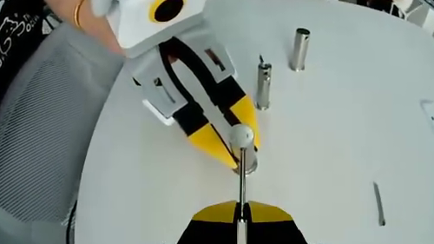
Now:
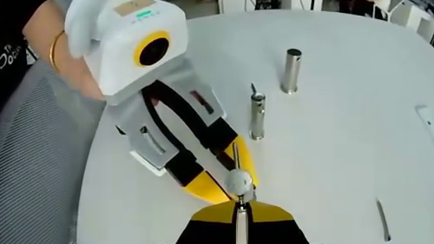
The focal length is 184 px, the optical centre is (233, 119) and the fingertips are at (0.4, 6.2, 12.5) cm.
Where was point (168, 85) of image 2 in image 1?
[184, 42]
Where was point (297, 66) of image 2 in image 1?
[305, 45]
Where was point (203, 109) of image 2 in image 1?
[215, 67]
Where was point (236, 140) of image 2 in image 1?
[243, 99]
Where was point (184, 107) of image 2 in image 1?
[197, 63]
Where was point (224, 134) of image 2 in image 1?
[232, 91]
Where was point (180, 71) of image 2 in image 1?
[196, 30]
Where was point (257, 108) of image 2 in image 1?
[263, 77]
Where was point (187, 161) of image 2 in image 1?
[194, 113]
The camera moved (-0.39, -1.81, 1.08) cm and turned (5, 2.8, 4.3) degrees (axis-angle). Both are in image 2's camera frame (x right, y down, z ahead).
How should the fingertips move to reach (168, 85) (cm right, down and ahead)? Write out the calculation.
In image 1: (184, 42)
Lens distortion: too large to triangulate
Depth by eye ≈ 14.4 cm
Right of the camera ≈ -5.3 cm
Down from the camera ≈ -2.8 cm
From the fingertips = (right, down, depth) - fingertips = (-5.3, -2.8, 14.4) - (0.4, 6.2, 12.5) = (-5.7, -9.0, 1.9) cm
Between the fingers? no
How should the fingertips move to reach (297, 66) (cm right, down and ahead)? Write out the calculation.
In image 1: (305, 45)
Lens distortion: too large to triangulate
Depth by eye ≈ 22.1 cm
Right of the camera ≈ 8.3 cm
Down from the camera ≈ -6.9 cm
From the fingertips = (right, down, depth) - fingertips = (8.3, -6.9, 22.1) - (0.4, 6.2, 12.5) = (7.9, -13.1, 9.6) cm
Between the fingers? no
